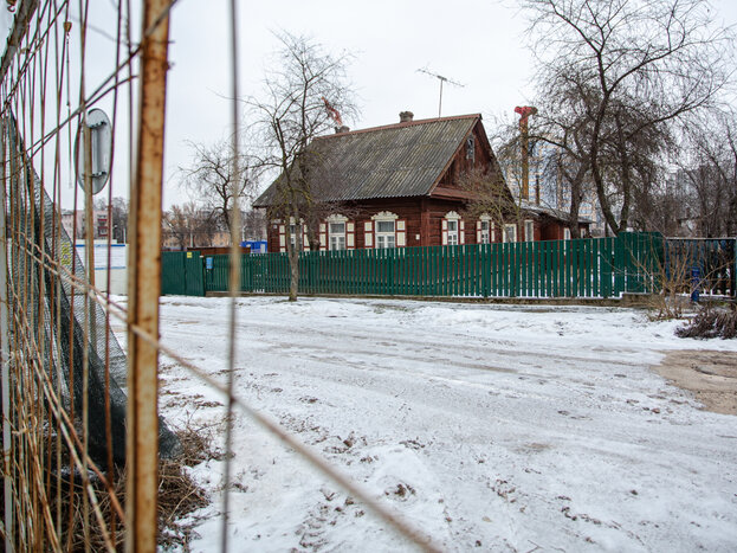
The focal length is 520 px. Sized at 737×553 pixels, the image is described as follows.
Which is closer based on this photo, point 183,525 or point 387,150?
point 183,525

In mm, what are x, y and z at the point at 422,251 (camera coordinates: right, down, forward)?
(1605, -733, 15365)

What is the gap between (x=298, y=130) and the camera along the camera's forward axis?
1530 cm

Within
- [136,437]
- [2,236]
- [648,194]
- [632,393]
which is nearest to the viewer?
[136,437]

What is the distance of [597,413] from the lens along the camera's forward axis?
462 cm

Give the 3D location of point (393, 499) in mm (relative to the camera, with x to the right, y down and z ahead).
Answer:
(145, 1304, 3050)

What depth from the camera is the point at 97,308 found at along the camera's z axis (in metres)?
2.91

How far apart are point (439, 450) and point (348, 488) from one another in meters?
3.23

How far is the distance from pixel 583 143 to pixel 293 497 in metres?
13.9

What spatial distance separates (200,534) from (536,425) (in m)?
2.82

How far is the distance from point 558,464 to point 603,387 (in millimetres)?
2260

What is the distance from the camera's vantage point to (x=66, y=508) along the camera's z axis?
2.56m

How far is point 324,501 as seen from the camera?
3025mm

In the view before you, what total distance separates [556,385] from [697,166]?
61.9 ft

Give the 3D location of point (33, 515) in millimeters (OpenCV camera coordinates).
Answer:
(-1295, 925, 2001)

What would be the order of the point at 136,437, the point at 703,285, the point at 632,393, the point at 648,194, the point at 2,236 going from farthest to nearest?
the point at 648,194 > the point at 703,285 > the point at 632,393 > the point at 2,236 > the point at 136,437

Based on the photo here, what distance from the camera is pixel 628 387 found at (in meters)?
5.47

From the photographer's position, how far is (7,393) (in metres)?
2.52

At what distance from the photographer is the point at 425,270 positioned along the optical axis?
50.2 feet

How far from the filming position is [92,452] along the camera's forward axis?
2.88m

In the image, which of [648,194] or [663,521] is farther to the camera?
[648,194]

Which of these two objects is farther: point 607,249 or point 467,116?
point 467,116

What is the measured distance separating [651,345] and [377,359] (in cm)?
417
